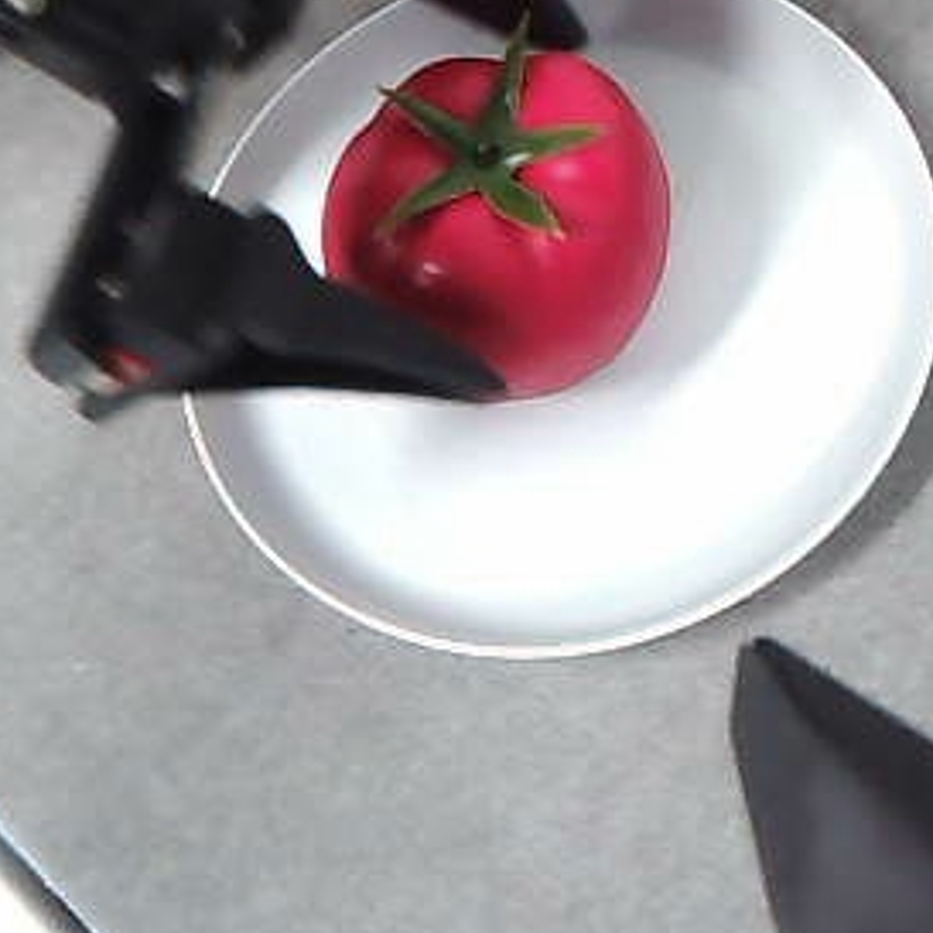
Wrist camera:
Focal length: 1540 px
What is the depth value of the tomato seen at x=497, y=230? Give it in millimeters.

324 mm

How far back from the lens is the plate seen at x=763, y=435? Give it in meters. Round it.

0.35 m

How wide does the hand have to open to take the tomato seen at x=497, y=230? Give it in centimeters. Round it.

7 cm

